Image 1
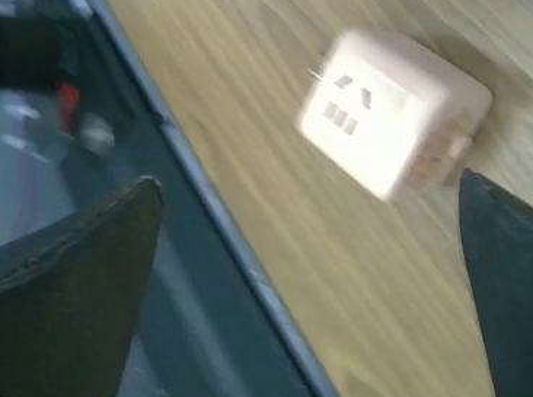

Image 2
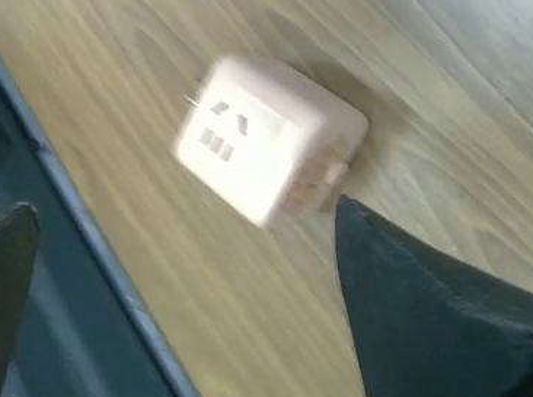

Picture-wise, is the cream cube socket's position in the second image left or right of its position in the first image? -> left
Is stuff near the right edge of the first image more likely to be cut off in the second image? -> no
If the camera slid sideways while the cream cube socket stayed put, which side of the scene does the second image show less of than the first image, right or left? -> left
